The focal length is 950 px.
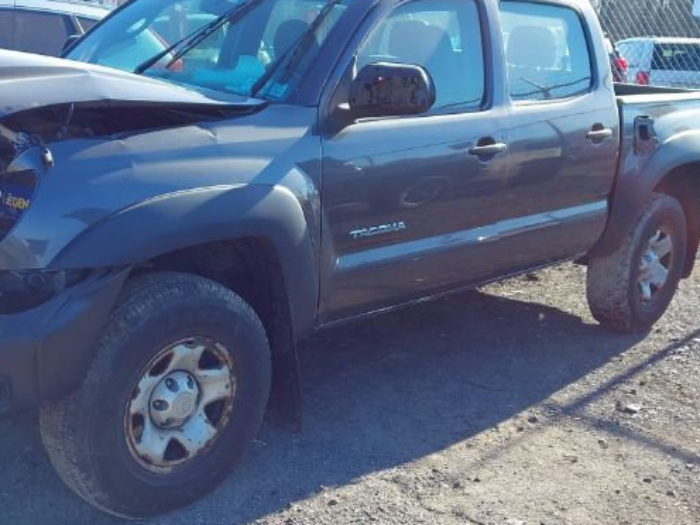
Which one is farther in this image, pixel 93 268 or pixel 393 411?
pixel 393 411

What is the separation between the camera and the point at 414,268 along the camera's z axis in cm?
427

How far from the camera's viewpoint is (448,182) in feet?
14.1

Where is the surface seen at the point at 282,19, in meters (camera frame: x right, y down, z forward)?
(-0.29, -1.06, 4.14)

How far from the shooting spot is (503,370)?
17.4 feet

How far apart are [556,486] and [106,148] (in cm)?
231

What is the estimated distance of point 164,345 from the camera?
3239mm

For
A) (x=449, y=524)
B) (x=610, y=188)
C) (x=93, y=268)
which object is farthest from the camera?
(x=610, y=188)

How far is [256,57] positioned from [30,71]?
1146 mm

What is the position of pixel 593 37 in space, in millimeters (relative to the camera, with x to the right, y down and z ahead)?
(1349, -1254, 5449)

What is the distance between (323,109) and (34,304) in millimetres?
1409

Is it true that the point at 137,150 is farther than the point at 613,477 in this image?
No

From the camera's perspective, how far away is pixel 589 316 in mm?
6478

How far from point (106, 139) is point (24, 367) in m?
0.83

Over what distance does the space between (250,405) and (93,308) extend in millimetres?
859

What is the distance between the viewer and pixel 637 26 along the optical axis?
1296cm

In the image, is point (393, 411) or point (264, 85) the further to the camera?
point (393, 411)

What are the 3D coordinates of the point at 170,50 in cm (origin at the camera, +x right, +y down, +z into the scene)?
(-83, -98, 431)

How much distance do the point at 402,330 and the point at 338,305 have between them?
186 centimetres

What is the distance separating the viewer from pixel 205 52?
420cm

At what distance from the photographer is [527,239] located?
4.92 meters

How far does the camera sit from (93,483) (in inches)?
125

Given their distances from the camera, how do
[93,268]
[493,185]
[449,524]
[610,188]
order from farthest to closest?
1. [610,188]
2. [493,185]
3. [449,524]
4. [93,268]
